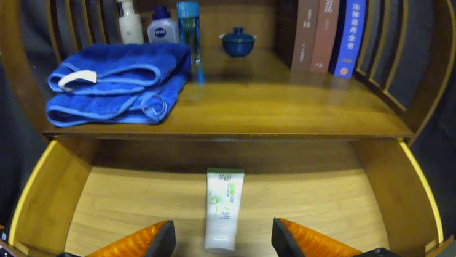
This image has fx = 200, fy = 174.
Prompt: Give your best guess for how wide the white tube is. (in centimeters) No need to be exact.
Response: 4 centimeters

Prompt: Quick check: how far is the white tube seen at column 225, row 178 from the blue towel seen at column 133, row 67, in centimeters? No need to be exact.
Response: 22 centimeters

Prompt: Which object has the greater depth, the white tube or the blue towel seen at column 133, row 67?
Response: the white tube

